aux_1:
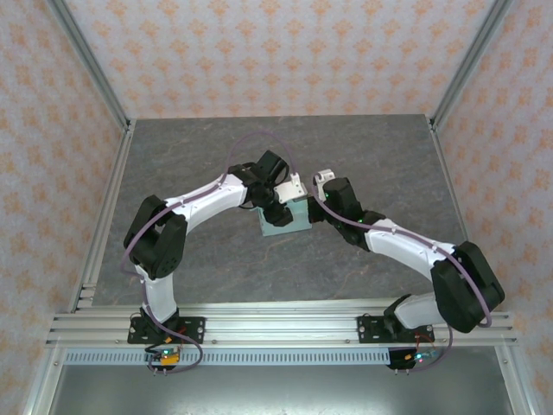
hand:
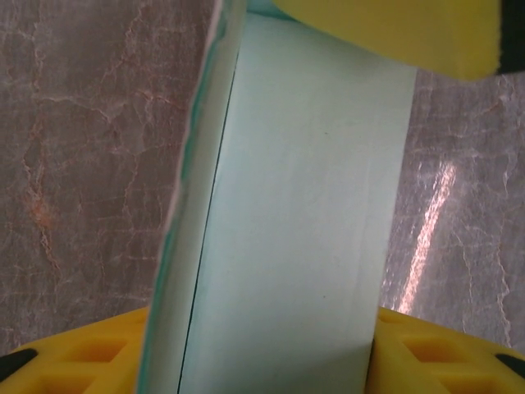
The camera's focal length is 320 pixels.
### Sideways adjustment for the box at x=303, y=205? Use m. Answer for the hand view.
right by 0.008 metres

